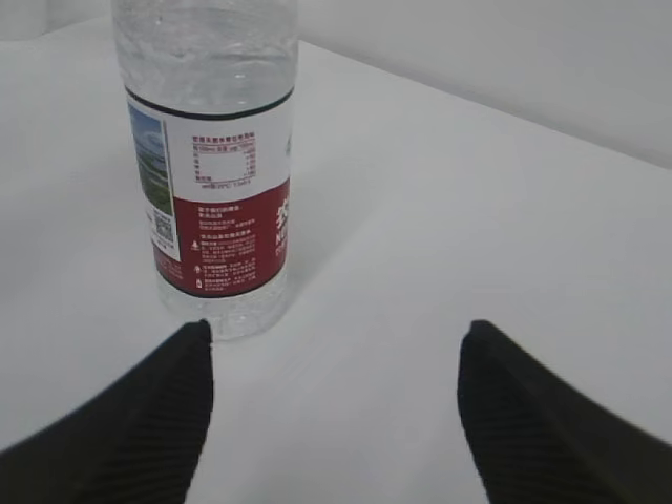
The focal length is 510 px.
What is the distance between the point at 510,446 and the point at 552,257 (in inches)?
10.40

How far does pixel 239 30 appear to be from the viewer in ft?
0.560

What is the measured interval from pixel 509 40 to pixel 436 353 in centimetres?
33.0

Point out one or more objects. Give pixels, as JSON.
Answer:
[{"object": "clear ribbed uncapped water bottle", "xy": [210, 146]}]

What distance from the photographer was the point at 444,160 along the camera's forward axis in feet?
1.346

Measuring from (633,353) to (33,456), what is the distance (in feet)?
0.939

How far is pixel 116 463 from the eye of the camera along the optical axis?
70mm

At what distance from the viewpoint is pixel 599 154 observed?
1.449ft

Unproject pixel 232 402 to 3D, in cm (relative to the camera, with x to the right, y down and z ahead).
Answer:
(-4.7, 7.5, 22.9)

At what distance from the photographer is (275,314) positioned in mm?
260

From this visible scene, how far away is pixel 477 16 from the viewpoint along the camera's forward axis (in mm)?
472

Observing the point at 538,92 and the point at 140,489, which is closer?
the point at 140,489

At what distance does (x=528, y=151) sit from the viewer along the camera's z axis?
0.433 meters

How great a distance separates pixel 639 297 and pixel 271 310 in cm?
21.9

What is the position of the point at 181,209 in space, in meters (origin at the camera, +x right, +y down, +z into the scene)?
(-0.060, -0.009, 0.198)

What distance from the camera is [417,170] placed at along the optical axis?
15.50 inches

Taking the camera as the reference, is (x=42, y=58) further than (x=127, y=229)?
Yes

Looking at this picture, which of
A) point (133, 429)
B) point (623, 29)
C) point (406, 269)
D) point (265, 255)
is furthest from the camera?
point (623, 29)
